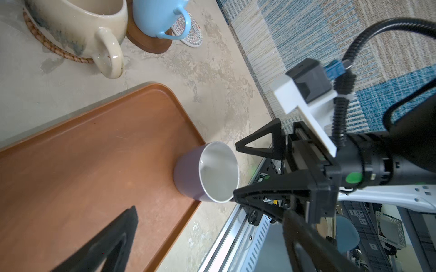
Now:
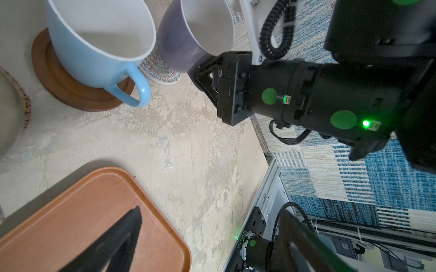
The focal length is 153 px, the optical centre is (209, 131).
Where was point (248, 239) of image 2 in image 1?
[263, 176]
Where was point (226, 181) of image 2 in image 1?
[240, 128]
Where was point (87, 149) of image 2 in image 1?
[147, 73]
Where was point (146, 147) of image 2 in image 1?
[181, 84]
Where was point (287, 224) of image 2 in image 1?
on the gripper
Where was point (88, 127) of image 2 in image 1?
[146, 60]
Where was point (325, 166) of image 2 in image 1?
hidden
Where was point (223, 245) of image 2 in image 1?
[242, 176]
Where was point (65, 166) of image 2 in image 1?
[135, 80]
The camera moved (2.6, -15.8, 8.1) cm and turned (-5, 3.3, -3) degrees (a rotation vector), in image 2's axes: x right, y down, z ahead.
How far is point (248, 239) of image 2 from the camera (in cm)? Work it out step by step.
Same point in image 1: (263, 176)
Lens distortion: small, but non-square pixels can throw off triangulation
Depth ≈ 36.8 cm
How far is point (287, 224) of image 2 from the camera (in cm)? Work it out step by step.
Same point in image 1: it moves with the camera, so can't triangulate
Depth ≈ 8.8 cm
